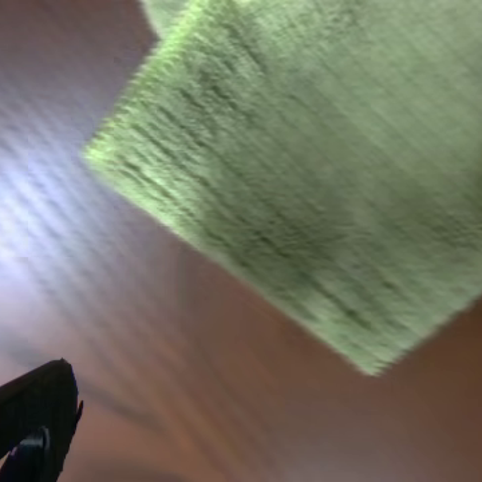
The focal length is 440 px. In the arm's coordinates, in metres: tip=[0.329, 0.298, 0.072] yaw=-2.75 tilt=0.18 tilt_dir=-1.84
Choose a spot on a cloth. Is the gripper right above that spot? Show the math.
Cloth: pixel (392, 161)
Where the gripper would land: (259, 269)
Error right in the picture ≈ 0.042 m
Error up in the picture ≈ 0.046 m
Picture right, in the arm's axes = (cos(yaw), sin(yaw)) = (cos(-2.75), sin(-2.75)) = (-0.924, -0.382)
Picture up, in the arm's axes = (-sin(yaw), cos(yaw)) = (0.382, -0.924)
Move = error right × picture right + error up × picture up = 0.042 × (-0.924, -0.382) + 0.046 × (0.382, -0.924) = (-0.021, -0.059) m
Goal = tip + move = (0.329, 0.298) + (-0.021, -0.059) = (0.308, 0.239) m
Length of the move = √((-0.021)² + (-0.059)²) = 0.063 m
Lined up (within 0.02 m)? 0.063 ≥ 0.02, so no
